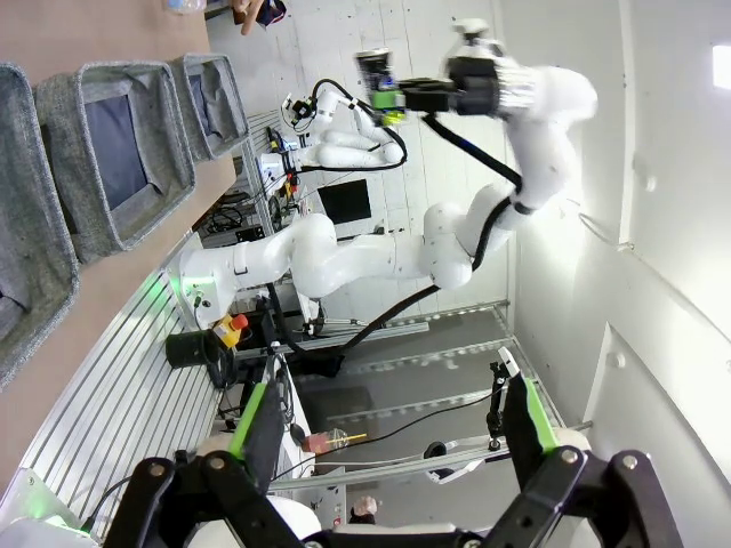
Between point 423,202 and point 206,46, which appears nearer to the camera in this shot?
point 206,46

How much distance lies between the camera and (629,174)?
1.95m

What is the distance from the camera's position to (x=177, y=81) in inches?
24.82

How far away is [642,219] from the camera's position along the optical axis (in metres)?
1.93

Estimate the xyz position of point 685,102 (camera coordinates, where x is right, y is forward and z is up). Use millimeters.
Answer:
(1447, 1379, 822)

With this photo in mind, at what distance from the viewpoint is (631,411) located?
7.181 feet

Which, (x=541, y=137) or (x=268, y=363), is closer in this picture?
(x=541, y=137)

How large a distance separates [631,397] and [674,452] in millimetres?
516

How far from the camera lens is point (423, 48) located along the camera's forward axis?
10.541ft

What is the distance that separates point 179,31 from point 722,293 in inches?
84.93

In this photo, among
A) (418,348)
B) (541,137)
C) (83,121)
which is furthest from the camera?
(418,348)

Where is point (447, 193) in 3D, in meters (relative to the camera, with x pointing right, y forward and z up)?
(0.714, 3.797, 0.820)

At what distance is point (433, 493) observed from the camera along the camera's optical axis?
2.85 m

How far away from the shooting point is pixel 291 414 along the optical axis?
1.33 m

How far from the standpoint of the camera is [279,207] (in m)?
2.22

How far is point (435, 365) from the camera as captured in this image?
3.70 meters

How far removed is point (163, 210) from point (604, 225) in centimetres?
250.4

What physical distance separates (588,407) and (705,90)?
227.3 centimetres

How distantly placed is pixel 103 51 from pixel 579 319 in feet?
10.09

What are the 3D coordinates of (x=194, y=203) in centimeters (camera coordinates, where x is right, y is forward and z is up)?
(-36.9, 80.4, 16.1)

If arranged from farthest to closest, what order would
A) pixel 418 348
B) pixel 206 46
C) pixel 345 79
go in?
pixel 418 348 > pixel 345 79 > pixel 206 46

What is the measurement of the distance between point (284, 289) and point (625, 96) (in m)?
2.21

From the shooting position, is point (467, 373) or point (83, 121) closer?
point (83, 121)
